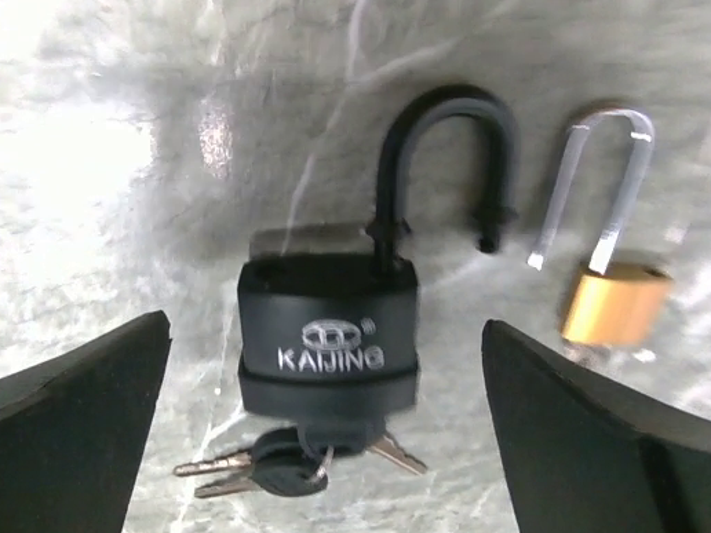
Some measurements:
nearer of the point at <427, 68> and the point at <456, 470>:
The point at <427, 68>.
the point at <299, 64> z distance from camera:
14 centimetres.
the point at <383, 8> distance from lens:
13 centimetres.
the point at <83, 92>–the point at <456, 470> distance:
21 centimetres.
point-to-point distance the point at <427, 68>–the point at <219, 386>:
13 centimetres.
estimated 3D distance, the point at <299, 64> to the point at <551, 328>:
13 centimetres.
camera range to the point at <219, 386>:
20 centimetres.
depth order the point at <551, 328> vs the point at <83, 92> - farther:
The point at <551, 328>.
